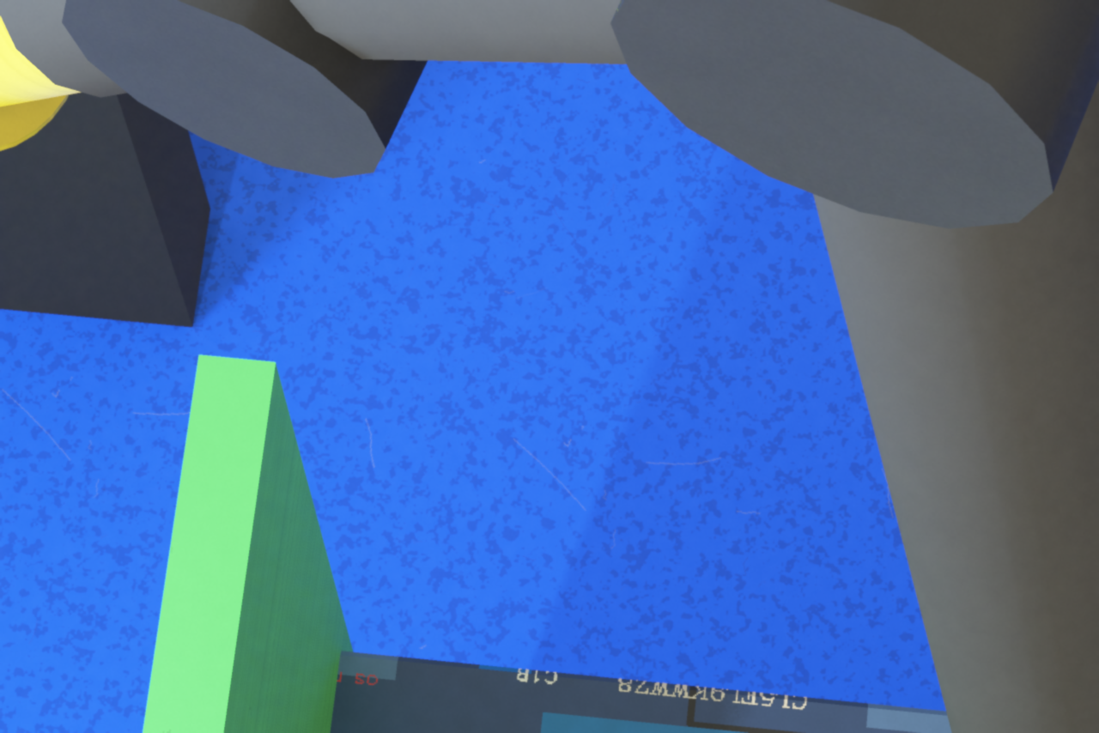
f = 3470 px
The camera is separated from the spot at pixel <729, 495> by 1.90 meters.
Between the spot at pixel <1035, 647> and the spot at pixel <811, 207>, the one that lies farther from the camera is the spot at pixel <811, 207>.
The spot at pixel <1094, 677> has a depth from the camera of 0.77 meters.
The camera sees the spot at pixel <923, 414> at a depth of 0.64 meters.
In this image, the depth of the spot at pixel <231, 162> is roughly 1.97 meters.
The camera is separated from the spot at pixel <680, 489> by 1.90 meters.
